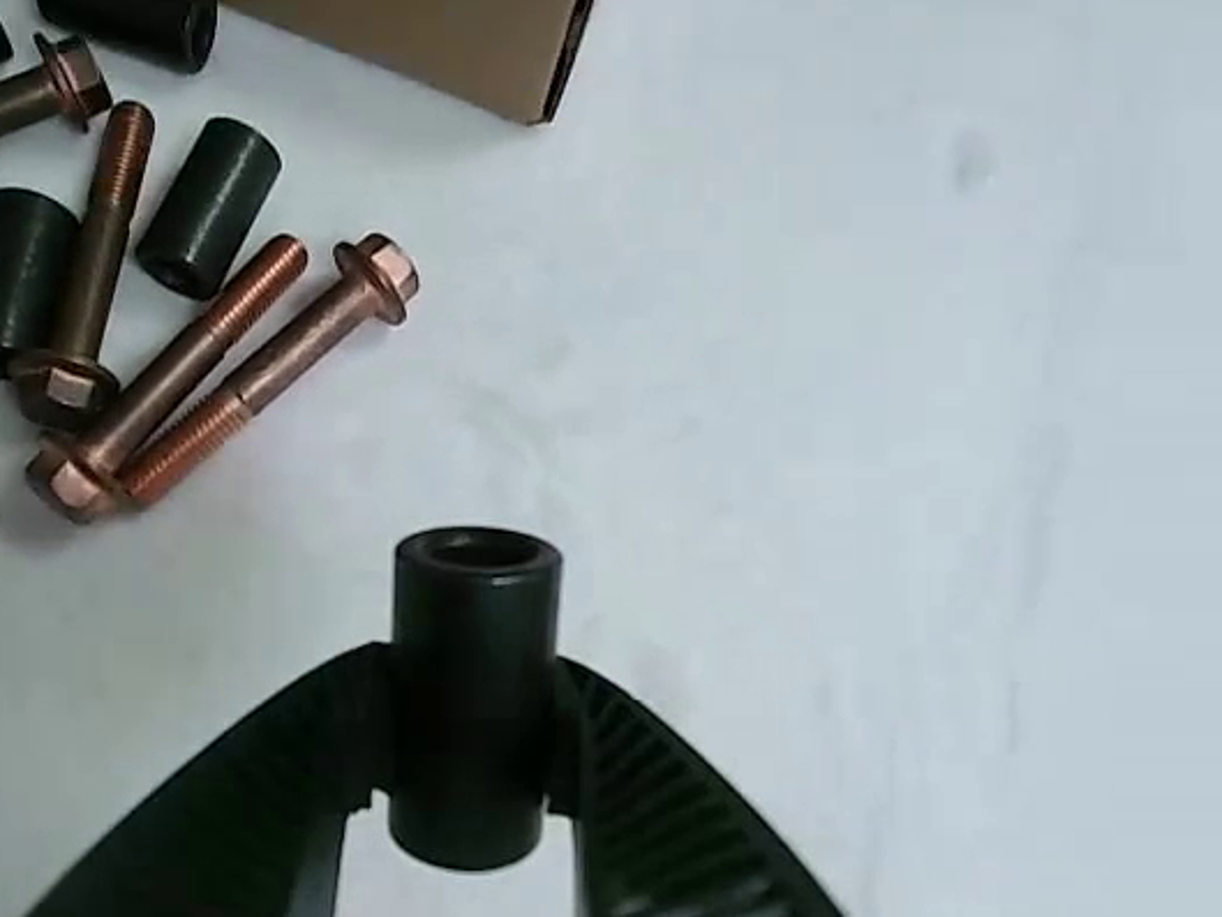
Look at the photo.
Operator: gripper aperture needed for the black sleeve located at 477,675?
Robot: Around 2.0cm across.
